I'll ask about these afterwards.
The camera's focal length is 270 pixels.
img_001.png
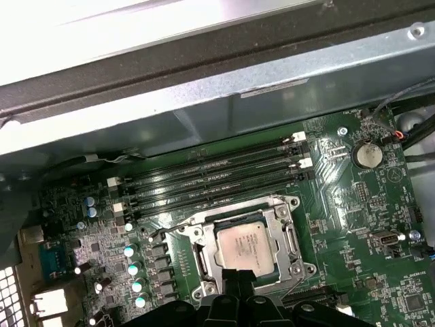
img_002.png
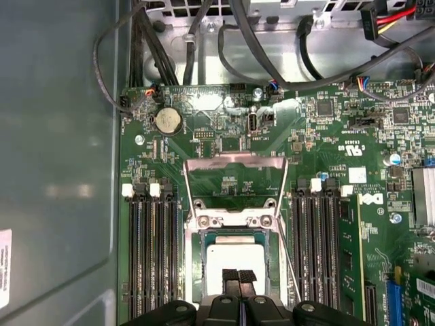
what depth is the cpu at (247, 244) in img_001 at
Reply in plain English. The z-distance from the camera to the cpu at (247, 244) in img_001 is 211 mm.
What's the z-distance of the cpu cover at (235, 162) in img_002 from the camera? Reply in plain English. The camera's distance to the cpu cover at (235, 162) in img_002 comes out to 205 mm.
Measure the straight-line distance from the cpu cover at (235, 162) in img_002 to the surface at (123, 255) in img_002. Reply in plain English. The cpu cover at (235, 162) in img_002 and the surface at (123, 255) in img_002 are 111 mm apart.
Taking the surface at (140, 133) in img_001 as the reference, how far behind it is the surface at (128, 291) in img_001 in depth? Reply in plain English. The difference in camera distance, the surface at (128, 291) in img_001 minus the surface at (140, 133) in img_001, is 67 mm.
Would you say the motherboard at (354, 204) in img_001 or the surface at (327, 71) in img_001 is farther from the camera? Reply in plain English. Comparing the surface at (327, 71) in img_001 and the motherboard at (354, 204) in img_001, the more distant object is the motherboard at (354, 204) in img_001.
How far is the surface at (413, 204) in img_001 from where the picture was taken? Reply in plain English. Measured from the camera, the surface at (413, 204) in img_001 is 215 mm away.
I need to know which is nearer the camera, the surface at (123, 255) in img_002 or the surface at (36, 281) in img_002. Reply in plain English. Of the two, the surface at (123, 255) in img_002 and the surface at (36, 281) in img_002, the one nearest the camera is the surface at (36, 281) in img_002.
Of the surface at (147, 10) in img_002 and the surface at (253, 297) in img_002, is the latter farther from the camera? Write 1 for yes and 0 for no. 0
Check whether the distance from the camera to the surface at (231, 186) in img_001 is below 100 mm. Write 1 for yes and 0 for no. 0
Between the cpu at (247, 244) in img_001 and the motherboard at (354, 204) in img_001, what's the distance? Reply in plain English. The cpu at (247, 244) in img_001 and the motherboard at (354, 204) in img_001 are 94 mm apart.
